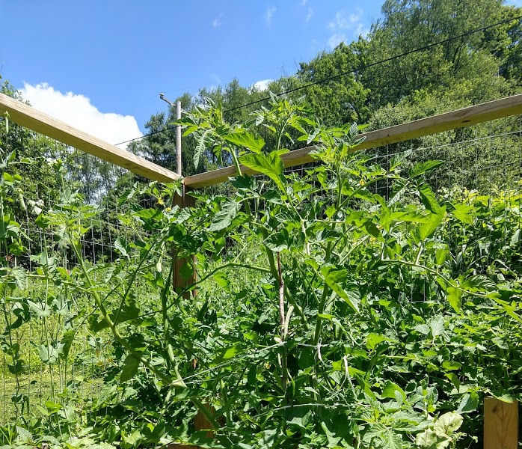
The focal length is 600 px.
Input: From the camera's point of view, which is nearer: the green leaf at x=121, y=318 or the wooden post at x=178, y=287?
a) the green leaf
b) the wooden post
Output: a
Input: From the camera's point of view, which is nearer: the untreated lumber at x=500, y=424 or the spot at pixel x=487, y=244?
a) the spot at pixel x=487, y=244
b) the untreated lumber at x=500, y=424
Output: b
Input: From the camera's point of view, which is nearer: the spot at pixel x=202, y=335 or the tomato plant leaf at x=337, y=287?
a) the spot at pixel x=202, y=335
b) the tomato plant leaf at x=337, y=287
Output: b
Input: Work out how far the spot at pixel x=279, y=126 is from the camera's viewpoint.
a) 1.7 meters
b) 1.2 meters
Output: a
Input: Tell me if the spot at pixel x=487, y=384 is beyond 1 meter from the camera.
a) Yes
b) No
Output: a
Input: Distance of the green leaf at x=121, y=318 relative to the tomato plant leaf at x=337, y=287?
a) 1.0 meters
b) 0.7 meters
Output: b
